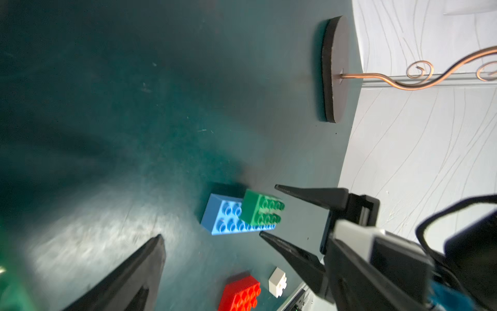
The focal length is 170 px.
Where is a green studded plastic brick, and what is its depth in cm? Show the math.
Location: (263, 207)
Opposite edges: (257, 225), (266, 195)
Size in the image = sqrt((266 - 257)^2 + (225 - 195)^2) = 31 px
Physical size ≈ 3.2 cm
Depth = focal length * physical size / size in the image = 170 * 3.2 / 31 = 17.5 cm
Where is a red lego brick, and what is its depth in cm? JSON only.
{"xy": [240, 293], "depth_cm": 23.1}
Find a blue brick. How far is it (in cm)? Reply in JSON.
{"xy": [221, 221], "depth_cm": 17.1}
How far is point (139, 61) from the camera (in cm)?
11.1
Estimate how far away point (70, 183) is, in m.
0.10
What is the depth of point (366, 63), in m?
0.64
